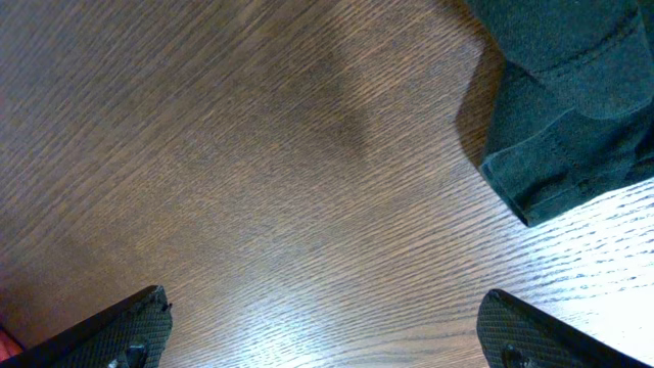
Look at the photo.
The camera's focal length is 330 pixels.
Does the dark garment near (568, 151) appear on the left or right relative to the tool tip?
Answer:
right
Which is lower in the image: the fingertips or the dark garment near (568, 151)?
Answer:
the fingertips
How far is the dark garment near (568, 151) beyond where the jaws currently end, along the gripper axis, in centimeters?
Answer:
4.6
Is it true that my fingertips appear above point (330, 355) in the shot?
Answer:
yes
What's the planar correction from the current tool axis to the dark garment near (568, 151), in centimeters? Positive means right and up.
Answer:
[9.2, 3.1]
